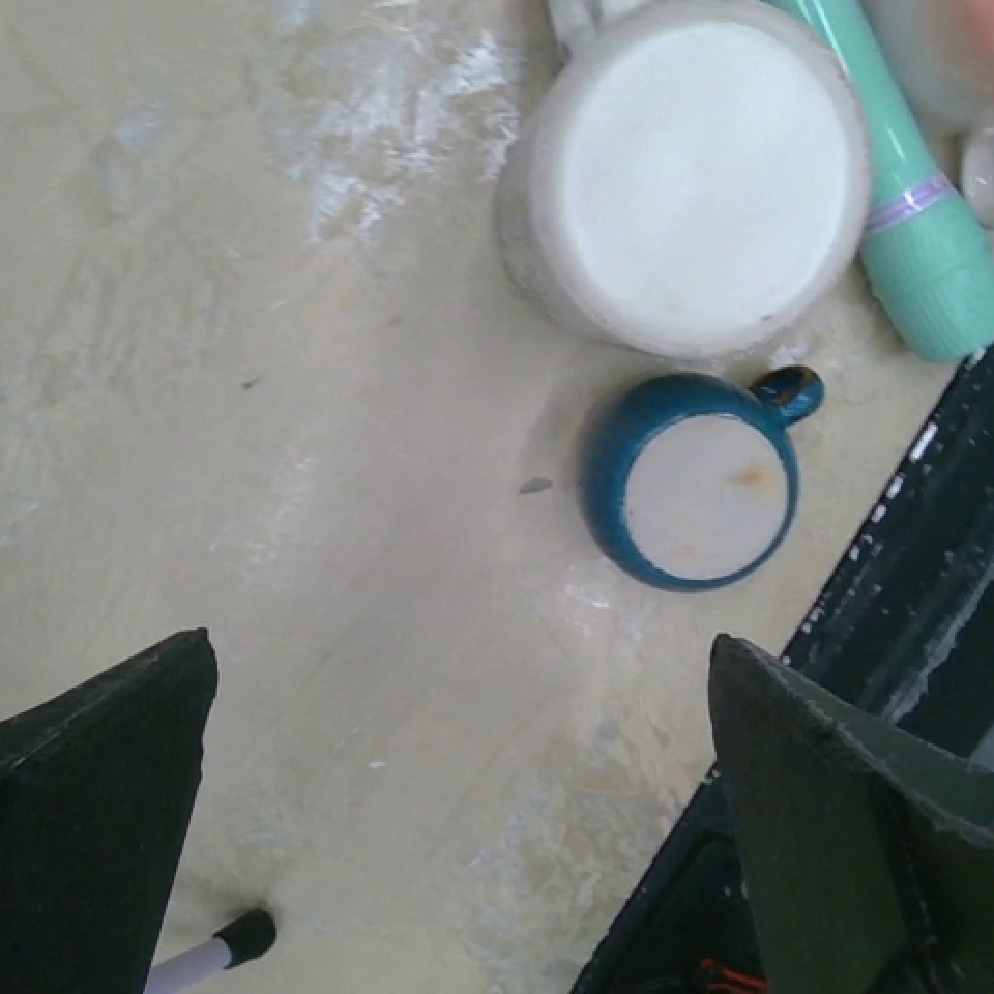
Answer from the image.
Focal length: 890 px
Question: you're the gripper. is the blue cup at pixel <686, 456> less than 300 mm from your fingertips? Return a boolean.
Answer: true

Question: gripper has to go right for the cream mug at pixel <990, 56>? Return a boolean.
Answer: true

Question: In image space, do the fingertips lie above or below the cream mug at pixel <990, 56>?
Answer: below

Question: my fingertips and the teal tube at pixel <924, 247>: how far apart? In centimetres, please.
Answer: 27.7

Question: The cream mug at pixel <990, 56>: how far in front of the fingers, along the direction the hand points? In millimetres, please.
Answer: 223

